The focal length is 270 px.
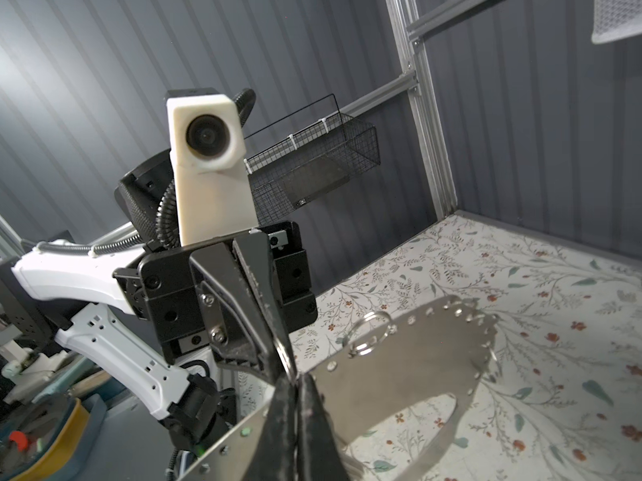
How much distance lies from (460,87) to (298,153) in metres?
0.41

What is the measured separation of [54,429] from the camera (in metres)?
0.57

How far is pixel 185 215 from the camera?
148 mm

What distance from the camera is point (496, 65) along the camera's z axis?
1.847 feet

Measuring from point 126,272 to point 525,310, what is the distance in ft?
1.97

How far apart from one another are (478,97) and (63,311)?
33.79 inches

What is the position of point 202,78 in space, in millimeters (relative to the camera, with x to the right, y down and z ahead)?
(-266, -337, 569)

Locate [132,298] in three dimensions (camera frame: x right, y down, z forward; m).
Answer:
(-0.197, 0.056, 0.265)

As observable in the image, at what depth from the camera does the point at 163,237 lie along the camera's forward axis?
200 mm

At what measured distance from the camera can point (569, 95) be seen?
487 mm

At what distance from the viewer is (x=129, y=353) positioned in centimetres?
39.3

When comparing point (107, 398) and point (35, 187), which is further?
point (107, 398)

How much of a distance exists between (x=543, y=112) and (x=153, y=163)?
65.5 centimetres

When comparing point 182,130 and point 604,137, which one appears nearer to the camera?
point 182,130

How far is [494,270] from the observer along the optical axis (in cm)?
59.2

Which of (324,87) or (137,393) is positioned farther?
(324,87)

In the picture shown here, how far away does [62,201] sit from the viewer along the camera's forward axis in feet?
1.77
